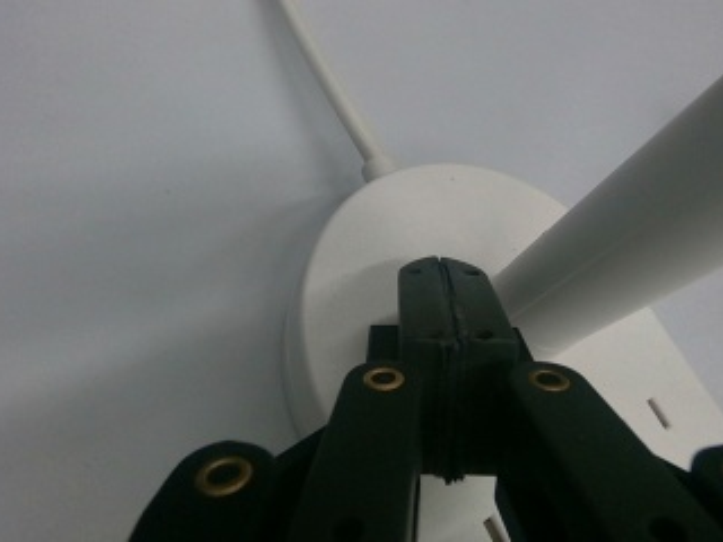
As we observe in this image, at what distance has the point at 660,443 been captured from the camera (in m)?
0.115

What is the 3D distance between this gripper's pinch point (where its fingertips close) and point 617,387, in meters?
0.053

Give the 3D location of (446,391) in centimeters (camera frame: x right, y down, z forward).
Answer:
(1.3, 1.9, 7.5)

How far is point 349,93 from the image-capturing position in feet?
0.601

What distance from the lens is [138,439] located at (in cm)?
11.5

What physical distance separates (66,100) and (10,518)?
111 mm

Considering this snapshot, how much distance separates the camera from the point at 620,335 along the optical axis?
127mm

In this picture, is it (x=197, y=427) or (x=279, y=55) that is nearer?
(x=197, y=427)

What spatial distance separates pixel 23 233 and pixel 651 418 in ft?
0.541

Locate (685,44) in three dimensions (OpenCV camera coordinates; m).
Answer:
(0.197, -0.138, 0.283)

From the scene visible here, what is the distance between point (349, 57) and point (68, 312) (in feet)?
0.439

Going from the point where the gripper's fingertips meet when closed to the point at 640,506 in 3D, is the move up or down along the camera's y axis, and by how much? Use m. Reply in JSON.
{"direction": "down", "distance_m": 0.016}

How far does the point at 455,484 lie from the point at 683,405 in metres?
0.079

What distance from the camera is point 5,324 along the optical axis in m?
0.118

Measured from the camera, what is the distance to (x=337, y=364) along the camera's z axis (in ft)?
0.339

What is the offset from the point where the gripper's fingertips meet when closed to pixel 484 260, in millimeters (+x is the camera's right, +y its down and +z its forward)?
(15, -10, 14)

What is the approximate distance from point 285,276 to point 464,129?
0.099 metres

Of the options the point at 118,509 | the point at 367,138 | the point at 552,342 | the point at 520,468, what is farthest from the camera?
the point at 367,138

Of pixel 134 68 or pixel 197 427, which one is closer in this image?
pixel 197 427

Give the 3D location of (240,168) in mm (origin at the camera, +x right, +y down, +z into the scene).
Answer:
(-37, -32, 154)

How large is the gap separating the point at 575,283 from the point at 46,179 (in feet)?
0.442

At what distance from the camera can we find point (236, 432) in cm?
12.1

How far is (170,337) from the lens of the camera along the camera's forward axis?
4.97 inches

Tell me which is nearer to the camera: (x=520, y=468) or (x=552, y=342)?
(x=520, y=468)

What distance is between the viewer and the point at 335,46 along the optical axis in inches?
7.58

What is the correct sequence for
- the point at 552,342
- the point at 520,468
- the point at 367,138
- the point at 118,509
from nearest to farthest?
the point at 520,468, the point at 552,342, the point at 118,509, the point at 367,138

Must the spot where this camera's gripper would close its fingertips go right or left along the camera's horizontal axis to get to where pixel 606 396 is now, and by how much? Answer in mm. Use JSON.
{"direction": "right", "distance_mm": 44}
